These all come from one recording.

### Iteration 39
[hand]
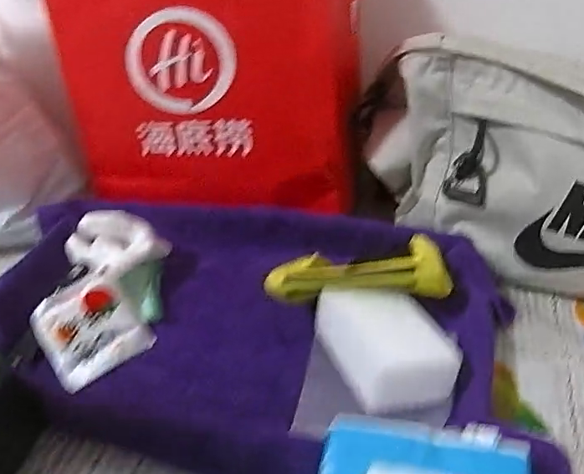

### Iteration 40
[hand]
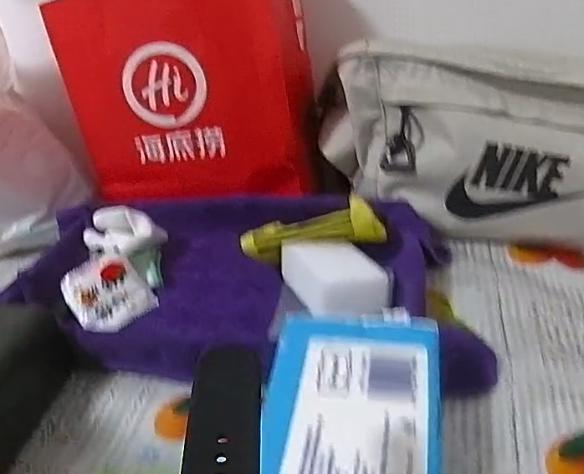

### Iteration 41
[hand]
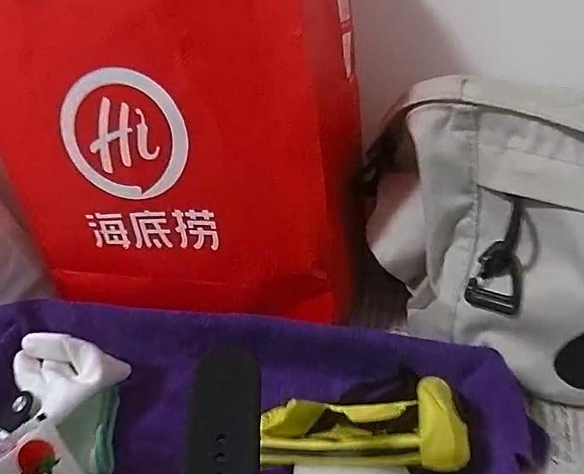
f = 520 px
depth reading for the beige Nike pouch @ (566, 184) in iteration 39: 33 cm
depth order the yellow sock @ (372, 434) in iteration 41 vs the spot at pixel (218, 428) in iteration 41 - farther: The yellow sock @ (372, 434) in iteration 41
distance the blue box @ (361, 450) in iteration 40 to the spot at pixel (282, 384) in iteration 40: 6 cm
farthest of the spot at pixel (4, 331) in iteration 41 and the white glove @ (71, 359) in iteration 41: The spot at pixel (4, 331) in iteration 41
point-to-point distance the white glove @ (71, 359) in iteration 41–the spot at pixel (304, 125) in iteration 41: 19 cm
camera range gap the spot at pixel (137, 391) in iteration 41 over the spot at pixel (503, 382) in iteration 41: 5 cm
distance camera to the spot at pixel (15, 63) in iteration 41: 28 cm
